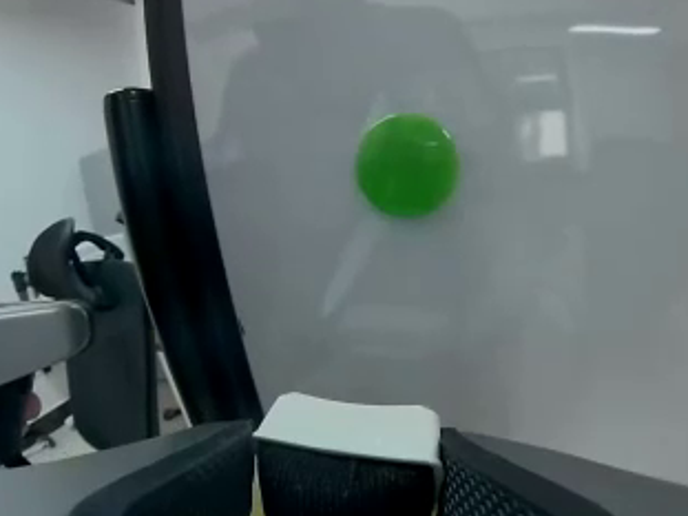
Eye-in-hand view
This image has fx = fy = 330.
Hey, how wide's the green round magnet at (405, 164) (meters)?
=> About 0.031 meters across.
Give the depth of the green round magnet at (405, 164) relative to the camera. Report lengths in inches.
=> Roughly 3.9 inches from the viewpoint.
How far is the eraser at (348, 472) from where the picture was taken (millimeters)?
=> It's about 80 millimeters away.
